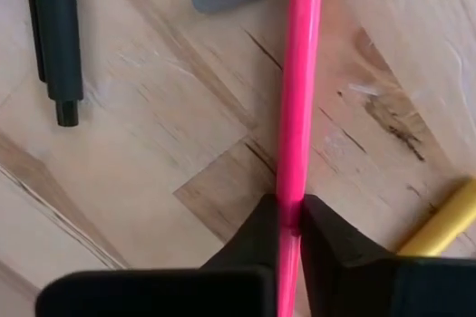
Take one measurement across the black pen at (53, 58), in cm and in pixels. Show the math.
True size ≈ 1.3 cm
Opposite edges: (37, 60), (80, 55)
Size in pixels = √((80 - 37)² + (60 - 55)²) = 43 px
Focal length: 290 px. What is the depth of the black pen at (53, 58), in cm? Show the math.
Distance = focal length · true size / size in pixels = 290 · 1.3 / 43 = 8.8 cm
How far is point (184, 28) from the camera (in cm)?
8.8
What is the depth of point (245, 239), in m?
0.068
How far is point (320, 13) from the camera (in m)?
0.084
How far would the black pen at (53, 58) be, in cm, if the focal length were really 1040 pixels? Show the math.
Distance = focal length · true size / size in pixels = 1040 · 1.3 / 43 = 31.4 cm
